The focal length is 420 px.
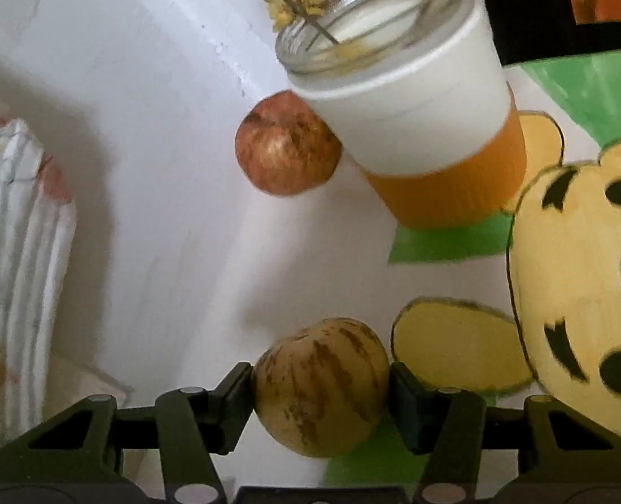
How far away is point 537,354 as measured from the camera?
0.14 metres

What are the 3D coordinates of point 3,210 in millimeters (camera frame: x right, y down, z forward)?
(-129, -19, 143)

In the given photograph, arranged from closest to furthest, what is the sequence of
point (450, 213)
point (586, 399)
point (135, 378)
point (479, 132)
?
point (586, 399) → point (479, 132) → point (450, 213) → point (135, 378)

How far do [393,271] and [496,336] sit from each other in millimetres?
61

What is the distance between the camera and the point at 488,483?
12.0 centimetres

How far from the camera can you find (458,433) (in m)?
0.07

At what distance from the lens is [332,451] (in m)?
0.12

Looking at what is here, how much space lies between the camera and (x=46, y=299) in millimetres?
160

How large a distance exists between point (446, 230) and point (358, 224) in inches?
1.99

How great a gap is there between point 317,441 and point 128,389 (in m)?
0.14

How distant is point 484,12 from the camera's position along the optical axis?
0.12 meters

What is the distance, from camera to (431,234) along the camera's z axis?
19.6 cm

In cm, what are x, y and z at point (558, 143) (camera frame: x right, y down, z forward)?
(12.2, -5.5, 17.9)

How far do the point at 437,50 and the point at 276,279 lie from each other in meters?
0.15

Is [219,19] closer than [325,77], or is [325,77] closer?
[325,77]

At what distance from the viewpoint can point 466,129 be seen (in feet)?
0.48

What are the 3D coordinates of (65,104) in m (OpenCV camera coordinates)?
(-0.131, -0.080, 0.189)

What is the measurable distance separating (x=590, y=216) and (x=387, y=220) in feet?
0.34

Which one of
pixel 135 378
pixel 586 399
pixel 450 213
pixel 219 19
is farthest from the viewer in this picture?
pixel 219 19

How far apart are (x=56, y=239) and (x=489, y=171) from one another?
0.19 m

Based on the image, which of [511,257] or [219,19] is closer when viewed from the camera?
[511,257]

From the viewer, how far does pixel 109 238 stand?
213mm

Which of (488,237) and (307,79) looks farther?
(488,237)
